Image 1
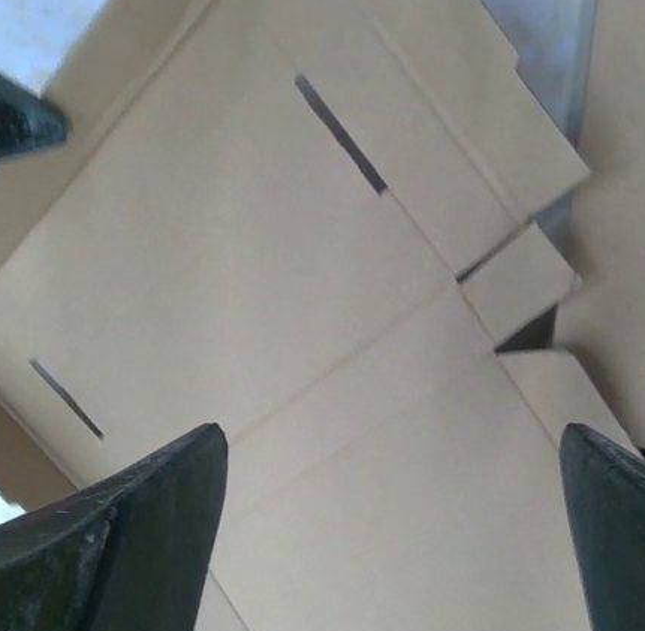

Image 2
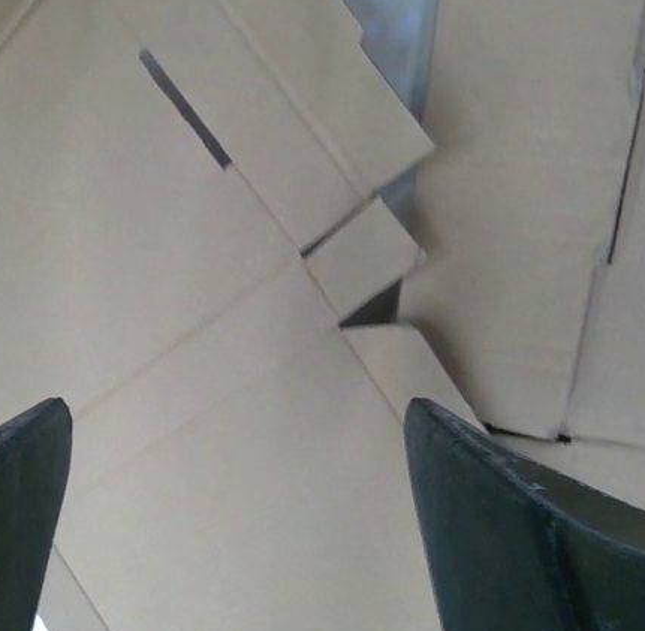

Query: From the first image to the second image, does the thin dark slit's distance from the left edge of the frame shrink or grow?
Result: shrink
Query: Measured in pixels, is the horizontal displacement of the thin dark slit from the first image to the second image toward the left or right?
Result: left
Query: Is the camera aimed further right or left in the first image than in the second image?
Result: left
